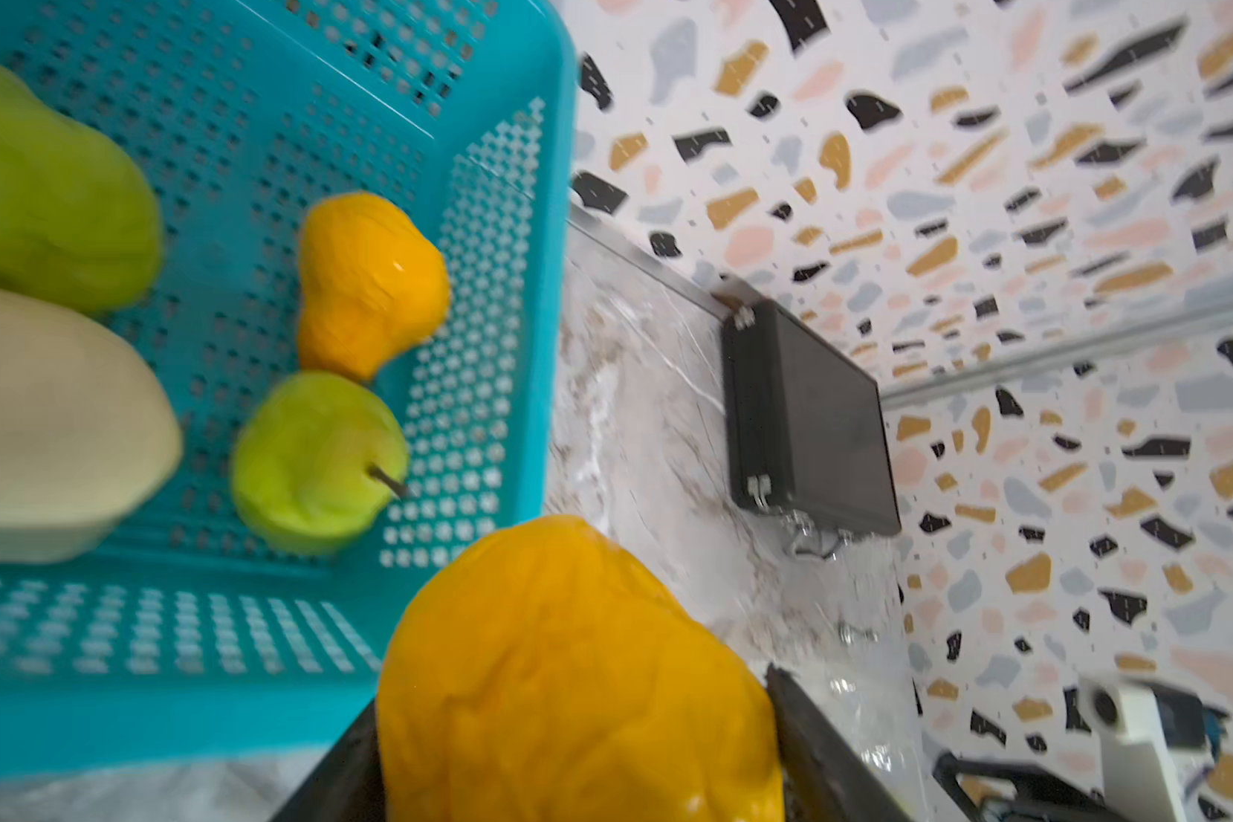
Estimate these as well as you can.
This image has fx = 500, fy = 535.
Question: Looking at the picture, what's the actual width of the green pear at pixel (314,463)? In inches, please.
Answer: 2.6 inches

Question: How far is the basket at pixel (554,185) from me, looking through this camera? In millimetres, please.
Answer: 261 millimetres

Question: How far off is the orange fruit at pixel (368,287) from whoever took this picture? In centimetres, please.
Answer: 23.1 centimetres

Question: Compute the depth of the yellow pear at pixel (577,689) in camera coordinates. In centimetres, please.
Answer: 7.5 centimetres

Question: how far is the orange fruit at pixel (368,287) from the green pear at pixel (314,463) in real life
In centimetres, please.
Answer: 8.3 centimetres

